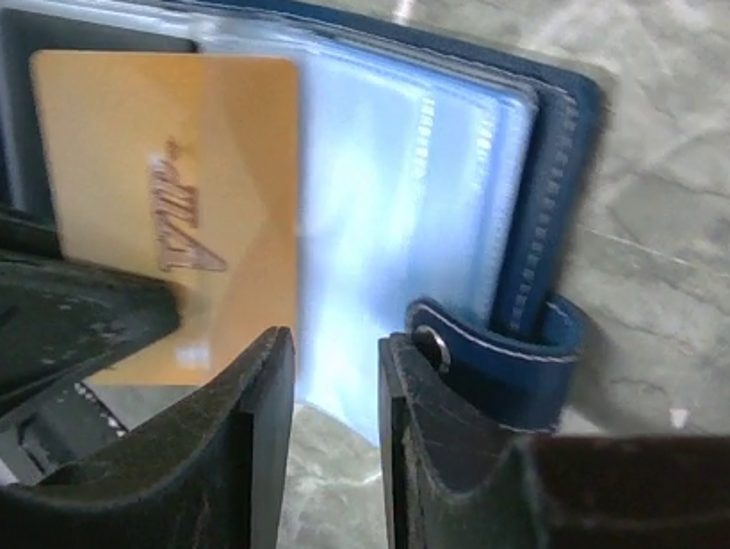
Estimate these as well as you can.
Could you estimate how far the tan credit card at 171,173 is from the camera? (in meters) Approx. 0.154m.
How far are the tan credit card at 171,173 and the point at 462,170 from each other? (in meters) Approx. 0.065m.
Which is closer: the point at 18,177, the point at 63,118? The point at 63,118.
